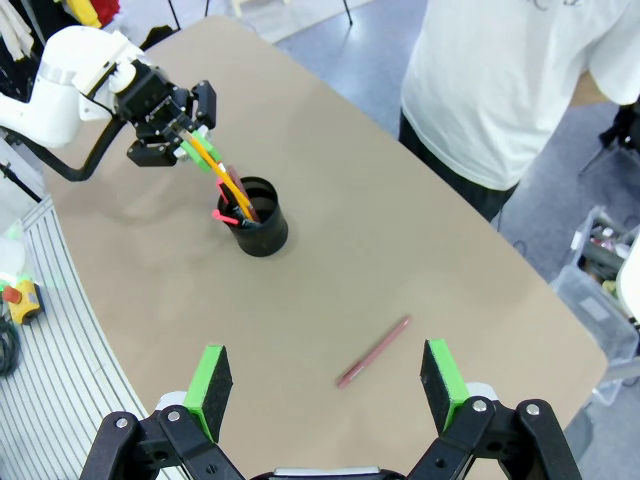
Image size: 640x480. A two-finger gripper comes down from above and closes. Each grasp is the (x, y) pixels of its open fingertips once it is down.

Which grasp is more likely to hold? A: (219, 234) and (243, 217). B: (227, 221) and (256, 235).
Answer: A

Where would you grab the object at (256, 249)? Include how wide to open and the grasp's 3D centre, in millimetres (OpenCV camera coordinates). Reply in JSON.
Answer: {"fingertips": [[234, 244], [249, 213]], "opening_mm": 48, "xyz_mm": [-103, -28, 474]}

